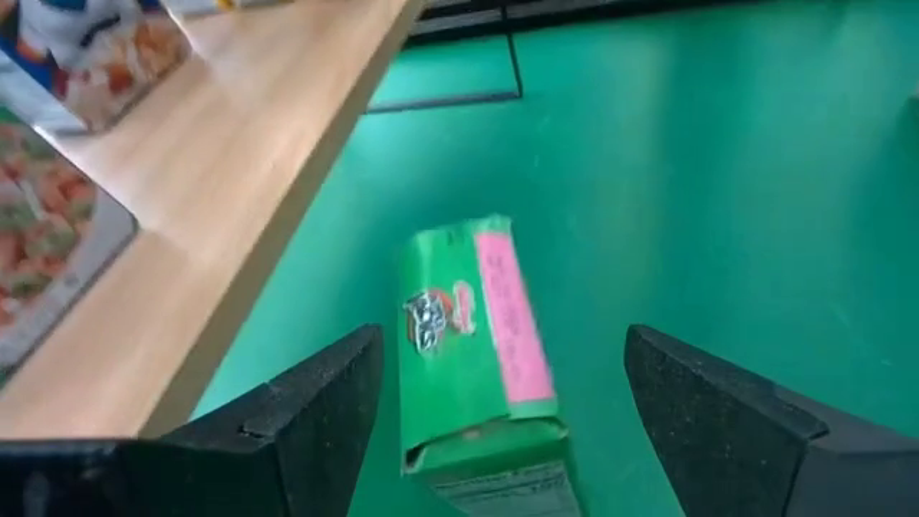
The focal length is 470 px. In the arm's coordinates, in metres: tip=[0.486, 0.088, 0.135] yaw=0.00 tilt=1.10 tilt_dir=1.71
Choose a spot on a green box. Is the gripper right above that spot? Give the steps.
Green box: at (483, 425)
Where the gripper would land: (512, 357)
Gap right in the image ≈ -0.009 m
Gap up in the image ≈ -0.015 m
Image right, in the arm's axes = (cos(yaw), sin(yaw)) = (cos(0.00), sin(0.00)) = (1.000, 0.000)
Image up, in the arm's axes = (-sin(yaw), cos(yaw)) = (0.000, 1.000)
Move = gap right * image right + gap up * image up = -0.009 * (1.000, 0.000) + (-0.015) * (0.000, 1.000) = (-0.009, -0.015) m
New position = tip + move = (0.486, 0.088) + (-0.009, -0.015) = (0.477, 0.073) m
Distance to move = sqrt((-0.009)^2 + (-0.015)^2) = 0.017 m
Lined up (within 0.02 m)? 0.017 < 0.02, so yes
